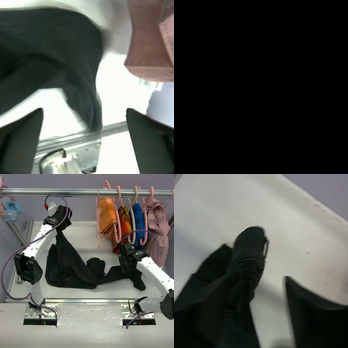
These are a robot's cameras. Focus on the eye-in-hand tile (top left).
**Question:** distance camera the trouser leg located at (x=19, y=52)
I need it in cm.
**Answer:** 22.2

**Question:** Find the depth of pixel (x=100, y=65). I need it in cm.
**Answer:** 30.0

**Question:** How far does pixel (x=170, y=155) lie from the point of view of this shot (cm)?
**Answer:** 7.2

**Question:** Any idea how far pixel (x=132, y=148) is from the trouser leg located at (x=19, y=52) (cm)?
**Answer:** 41.7

